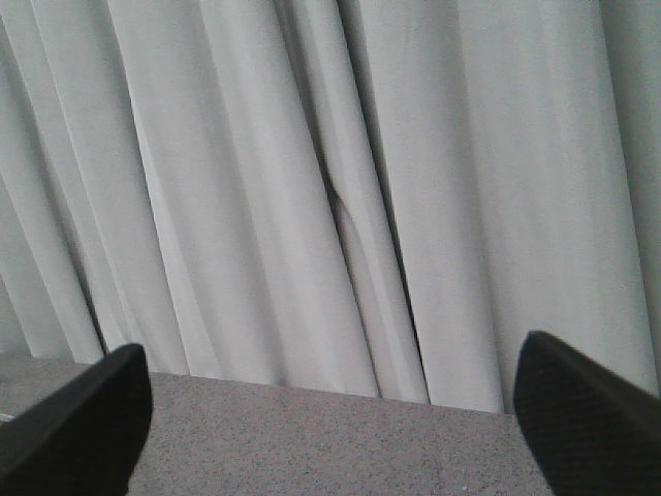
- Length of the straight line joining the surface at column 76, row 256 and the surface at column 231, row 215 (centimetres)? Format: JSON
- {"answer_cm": 43.8}
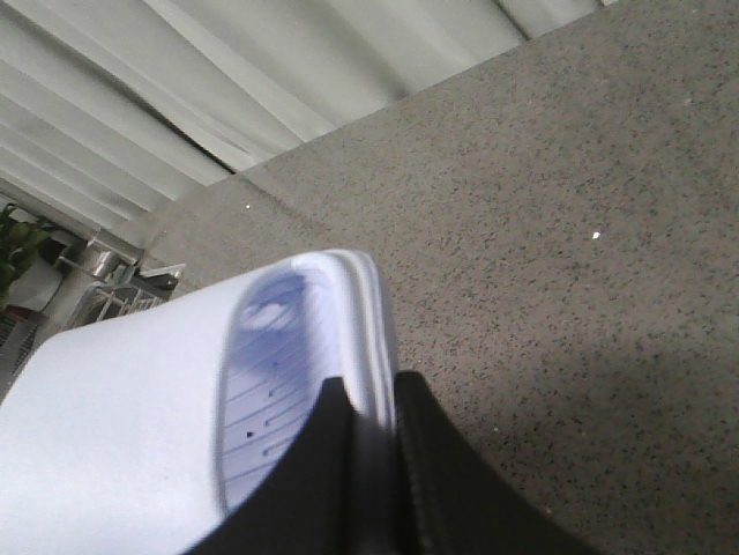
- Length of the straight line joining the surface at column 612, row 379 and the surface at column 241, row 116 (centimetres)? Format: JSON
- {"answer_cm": 64.1}
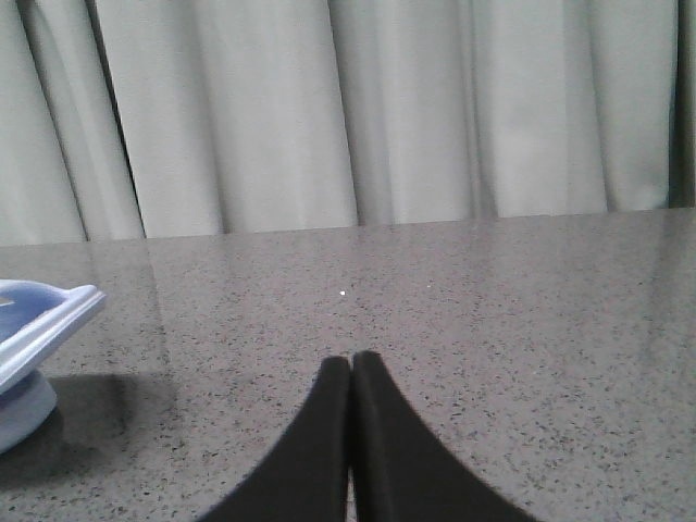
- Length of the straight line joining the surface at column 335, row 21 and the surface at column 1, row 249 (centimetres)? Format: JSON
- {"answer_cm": 49.0}
